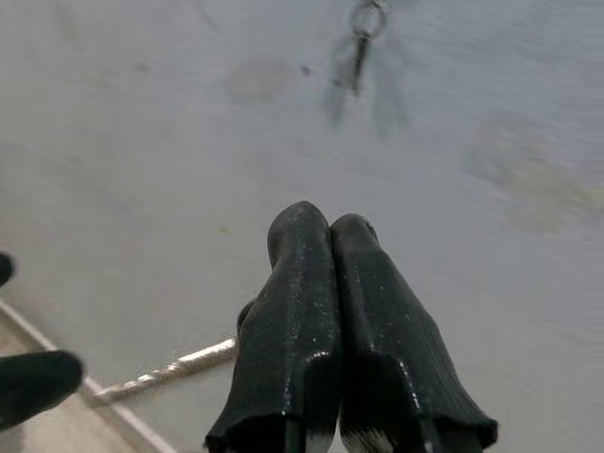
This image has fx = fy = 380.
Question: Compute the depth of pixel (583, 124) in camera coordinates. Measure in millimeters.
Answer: 260

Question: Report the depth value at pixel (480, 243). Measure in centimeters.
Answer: 32

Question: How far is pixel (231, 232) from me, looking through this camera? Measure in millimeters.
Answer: 465

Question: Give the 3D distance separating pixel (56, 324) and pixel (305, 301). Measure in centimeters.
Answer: 97

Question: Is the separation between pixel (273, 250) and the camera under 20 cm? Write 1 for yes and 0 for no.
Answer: 1

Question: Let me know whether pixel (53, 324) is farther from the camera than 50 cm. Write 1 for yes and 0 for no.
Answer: 1

